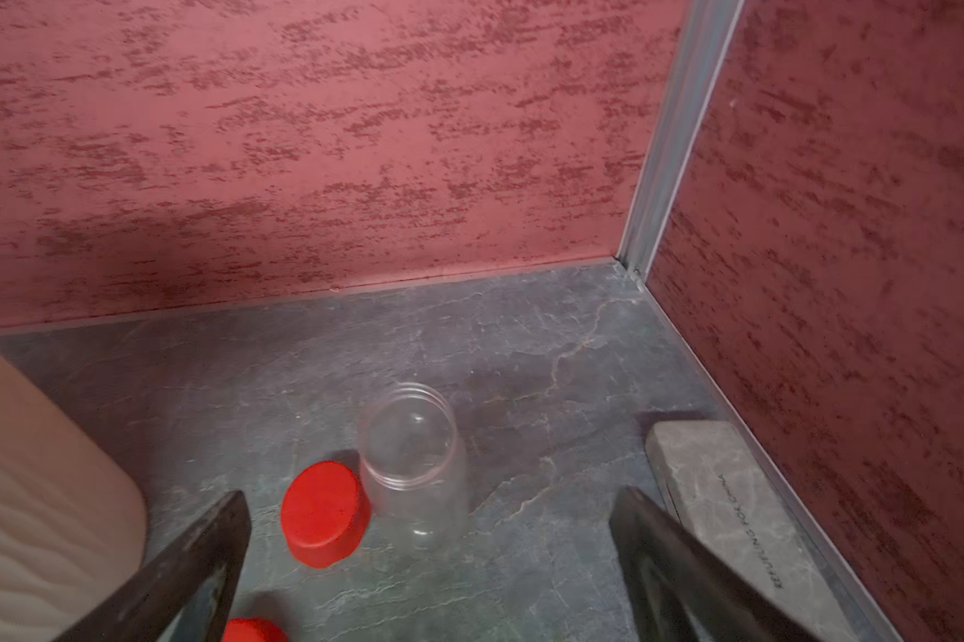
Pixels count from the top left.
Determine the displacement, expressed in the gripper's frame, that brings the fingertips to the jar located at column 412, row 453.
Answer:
10 mm left / 92 mm down / 104 mm forward.
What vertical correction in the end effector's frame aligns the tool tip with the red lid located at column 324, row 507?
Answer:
181 mm down.
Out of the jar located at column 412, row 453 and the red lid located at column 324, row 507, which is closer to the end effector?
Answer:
The jar.
